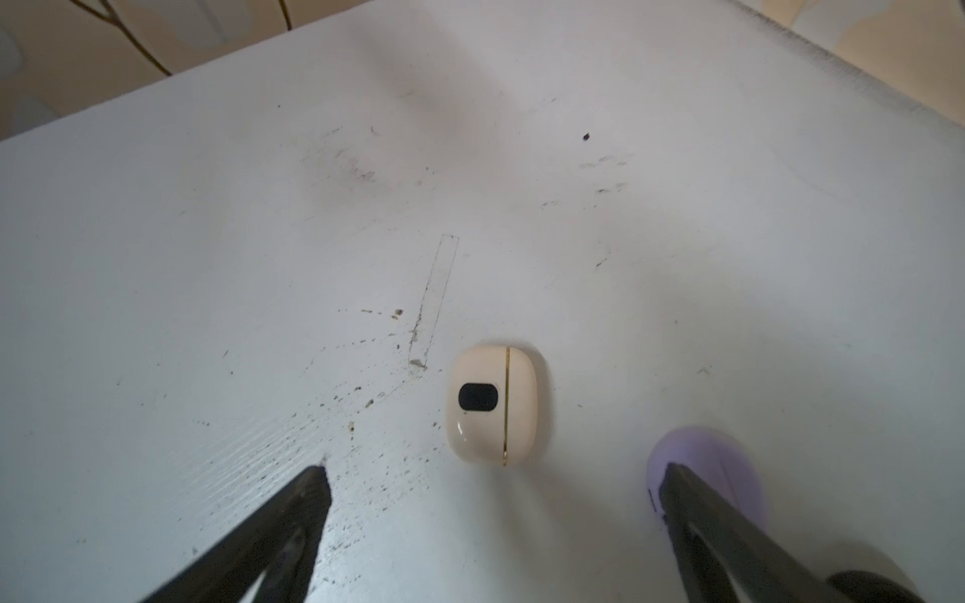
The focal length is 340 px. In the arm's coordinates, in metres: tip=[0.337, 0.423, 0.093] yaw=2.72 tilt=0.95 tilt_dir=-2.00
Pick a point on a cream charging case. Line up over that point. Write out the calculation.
Cream charging case: pixel (490, 405)
Going straight down, the gripper lands at: (488, 485)
Offset right in the picture ≈ 0.000 m
Offset up in the picture ≈ 0.032 m
Picture right, in the arm's axes = (cos(yaw), sin(yaw)) = (cos(2.72), sin(2.72)) = (-0.912, 0.409)
Picture up, in the arm's axes = (-sin(yaw), cos(yaw)) = (-0.409, -0.912)
Move = offset right × picture right + offset up × picture up = 0.000 × (-0.912, 0.409) + 0.032 × (-0.409, -0.912) = (-0.013, -0.029) m
Goal = tip + move = (0.337, 0.423) + (-0.013, -0.029) = (0.324, 0.394) m
Length of the move = √((-0.013)² + (-0.029)²) = 0.032 m
Lined up before moving (within 0.02 m)? 0.032 ≥ 0.02, so no
